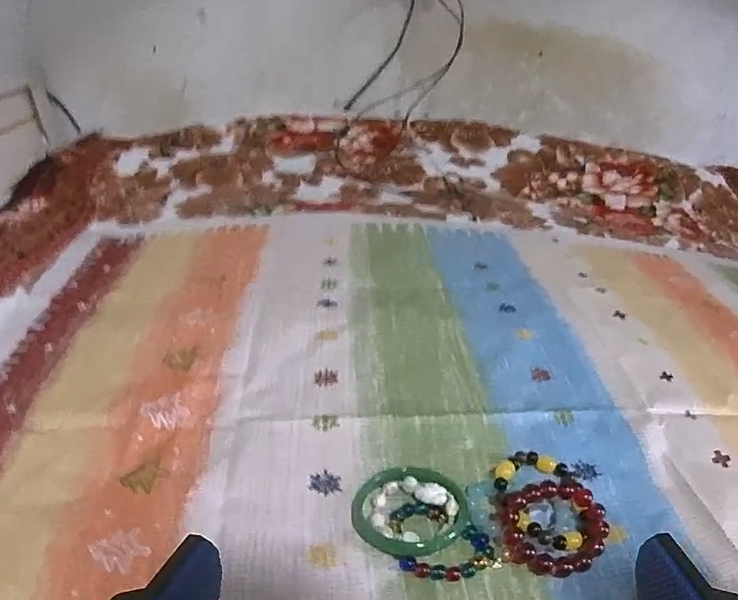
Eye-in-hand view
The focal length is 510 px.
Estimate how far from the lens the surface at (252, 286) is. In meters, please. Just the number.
0.569
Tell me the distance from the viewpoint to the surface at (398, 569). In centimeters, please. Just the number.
26.8
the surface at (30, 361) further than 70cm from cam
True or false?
false
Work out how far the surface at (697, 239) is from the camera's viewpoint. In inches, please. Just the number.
34.1
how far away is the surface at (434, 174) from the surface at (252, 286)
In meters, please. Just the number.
0.523
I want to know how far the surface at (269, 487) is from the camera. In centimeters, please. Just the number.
31.8
